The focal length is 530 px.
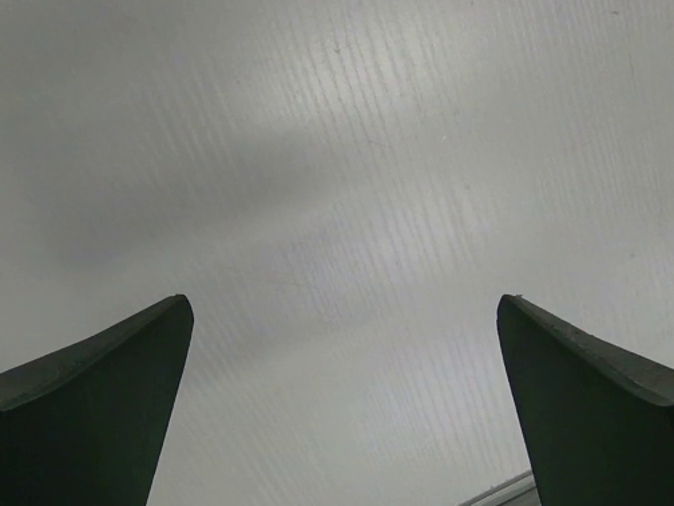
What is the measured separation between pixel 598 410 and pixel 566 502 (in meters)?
0.026

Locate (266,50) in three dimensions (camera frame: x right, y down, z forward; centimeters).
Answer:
(-2.9, -7.9, 20.2)

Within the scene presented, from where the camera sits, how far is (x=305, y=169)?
21.9cm

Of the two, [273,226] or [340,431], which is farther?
[340,431]

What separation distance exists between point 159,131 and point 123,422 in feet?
0.426

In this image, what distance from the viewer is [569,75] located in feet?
0.757

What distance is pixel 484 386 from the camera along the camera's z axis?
27.4 centimetres

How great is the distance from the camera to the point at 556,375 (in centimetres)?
10.6

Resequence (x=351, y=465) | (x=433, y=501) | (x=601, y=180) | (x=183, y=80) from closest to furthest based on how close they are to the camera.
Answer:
1. (x=183, y=80)
2. (x=601, y=180)
3. (x=351, y=465)
4. (x=433, y=501)

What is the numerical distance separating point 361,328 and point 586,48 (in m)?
0.164

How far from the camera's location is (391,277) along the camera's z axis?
9.55 inches

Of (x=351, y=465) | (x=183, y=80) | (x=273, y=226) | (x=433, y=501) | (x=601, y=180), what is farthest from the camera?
(x=433, y=501)

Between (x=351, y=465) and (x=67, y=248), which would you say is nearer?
(x=67, y=248)

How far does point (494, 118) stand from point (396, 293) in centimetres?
9.1

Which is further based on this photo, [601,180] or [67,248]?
[601,180]

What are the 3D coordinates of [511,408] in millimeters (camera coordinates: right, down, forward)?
(94, 85, 282)

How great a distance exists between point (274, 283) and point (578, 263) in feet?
0.506

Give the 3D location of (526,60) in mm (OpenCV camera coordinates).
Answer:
(82, -84, 225)

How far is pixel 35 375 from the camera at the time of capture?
3.50 inches

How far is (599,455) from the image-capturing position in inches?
3.48

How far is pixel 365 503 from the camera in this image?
28.1 cm

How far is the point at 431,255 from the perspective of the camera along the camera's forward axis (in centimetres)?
24.3

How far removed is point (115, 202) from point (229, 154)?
0.049 meters
